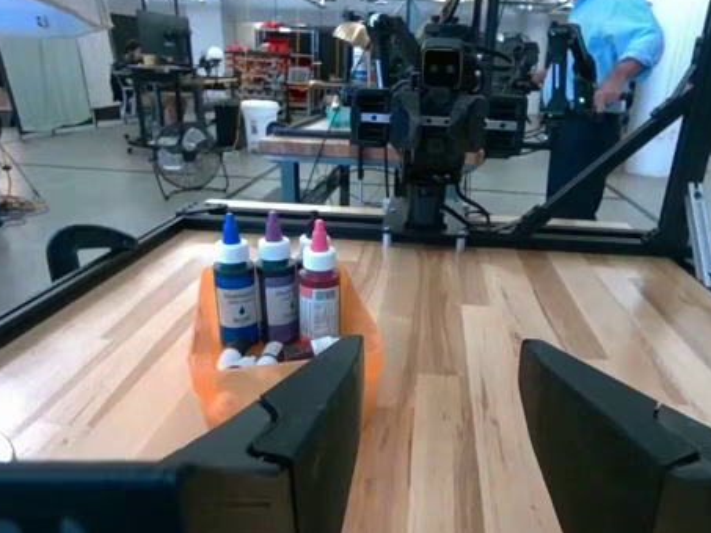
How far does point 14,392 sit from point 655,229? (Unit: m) about 0.820 m
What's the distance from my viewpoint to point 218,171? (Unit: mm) about 4852 mm
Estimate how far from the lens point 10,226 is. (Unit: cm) about 374.4 cm
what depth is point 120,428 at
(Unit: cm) about 37.1 cm
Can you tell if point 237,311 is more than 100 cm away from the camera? no
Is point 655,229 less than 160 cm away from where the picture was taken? yes
